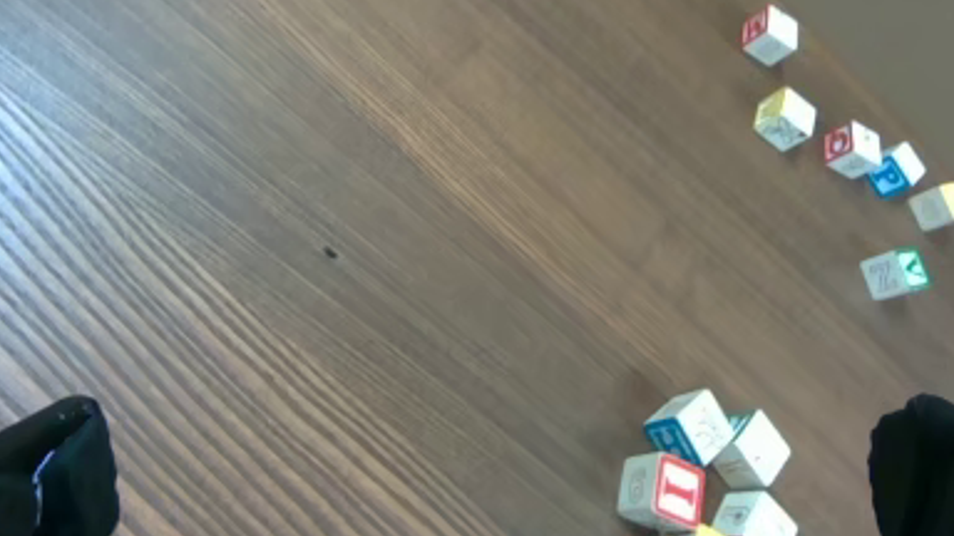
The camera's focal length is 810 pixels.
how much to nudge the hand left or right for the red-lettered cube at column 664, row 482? 76 millimetres to the right
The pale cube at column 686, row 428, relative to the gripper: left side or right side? right
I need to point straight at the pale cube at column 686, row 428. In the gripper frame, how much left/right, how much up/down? 92 millimetres to the right, 239 millimetres down
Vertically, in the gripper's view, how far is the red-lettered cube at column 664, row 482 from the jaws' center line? 249 millimetres down
